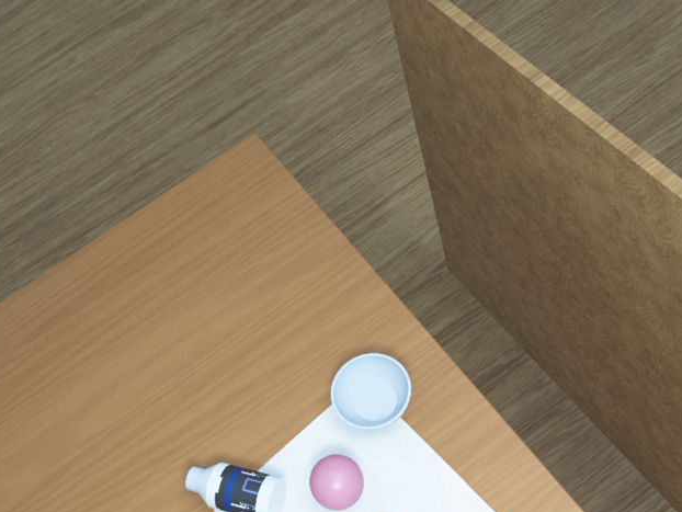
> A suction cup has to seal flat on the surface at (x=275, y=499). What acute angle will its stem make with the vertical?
90 deg
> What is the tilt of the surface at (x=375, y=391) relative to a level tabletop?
0 deg
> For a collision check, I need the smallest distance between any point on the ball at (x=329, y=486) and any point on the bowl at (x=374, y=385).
3.8 cm
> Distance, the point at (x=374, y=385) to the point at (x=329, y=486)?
16.8 cm
